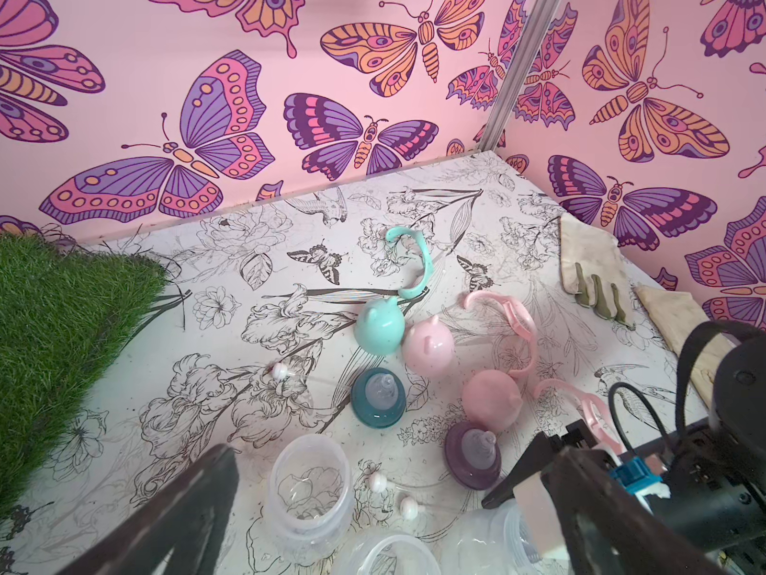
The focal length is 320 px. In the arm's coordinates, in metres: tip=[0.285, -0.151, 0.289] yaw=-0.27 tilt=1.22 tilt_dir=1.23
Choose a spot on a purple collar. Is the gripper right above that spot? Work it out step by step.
Purple collar: pixel (474, 455)
Spot straight below the gripper: (339, 556)
Error right in the picture ≈ 0.134 m
Error up in the picture ≈ 0.080 m
Picture right, in the arm's axes = (cos(yaw), sin(yaw)) = (cos(-0.27), sin(-0.27)) = (0.964, -0.267)
Picture up, in the arm's axes = (-sin(yaw), cos(yaw)) = (0.267, 0.964)
Move = error right * picture right + error up * picture up = 0.134 * (0.964, -0.267) + 0.080 * (0.267, 0.964) = (0.151, 0.041) m
New position = tip + move = (0.285, -0.151) + (0.151, 0.041) = (0.436, -0.110) m
Length of the move = sqrt(0.151^2 + 0.041^2) = 0.156 m
Lined up (within 0.02 m)? 0.156 >= 0.02, so no
